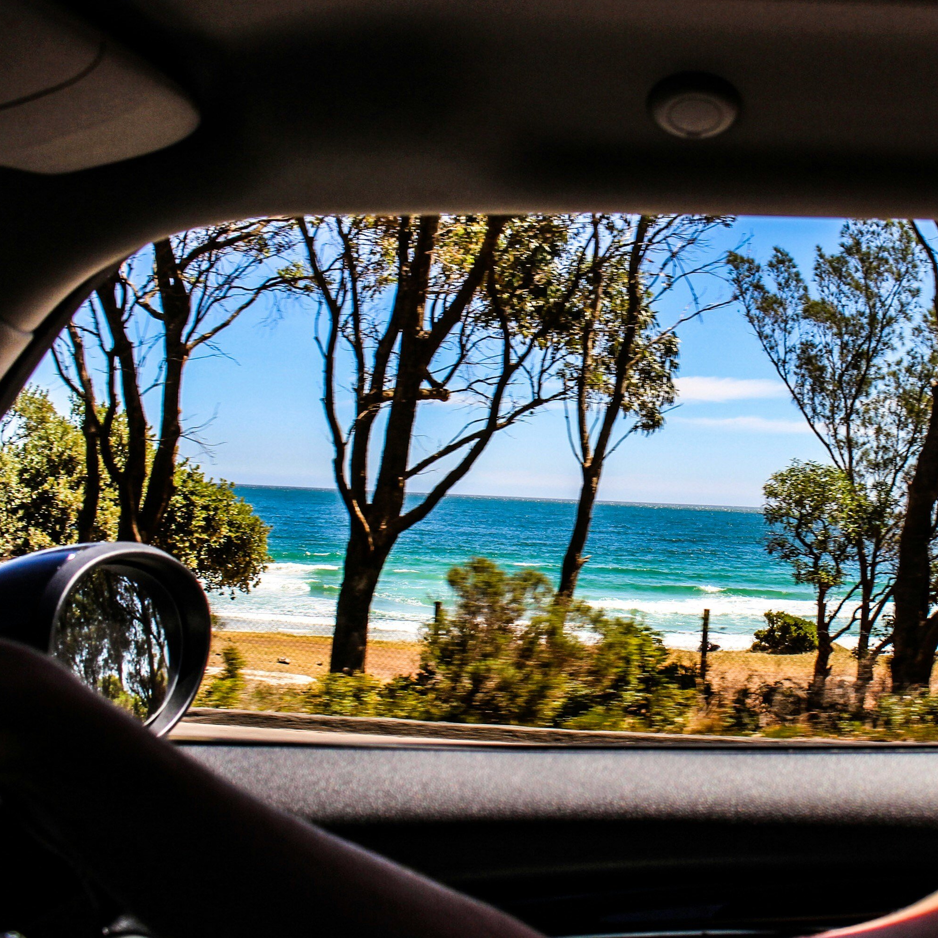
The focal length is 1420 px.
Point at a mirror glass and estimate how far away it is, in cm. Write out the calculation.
Position in the image: (116, 639)
Edges: (90, 570), (148, 718)
Apparent size = √((148 - 90)² + (718 - 570)²) = 159 px
Actual size ≈ 13.1 cm
Depth = focal length · actual size / apparent size = 1420 · 13.1 / 159 = 117.0 cm
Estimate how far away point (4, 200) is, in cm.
113.4
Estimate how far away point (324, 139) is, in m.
1.152
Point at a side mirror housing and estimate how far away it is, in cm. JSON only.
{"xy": [99, 622], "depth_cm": 114.5}
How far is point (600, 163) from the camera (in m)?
1.170
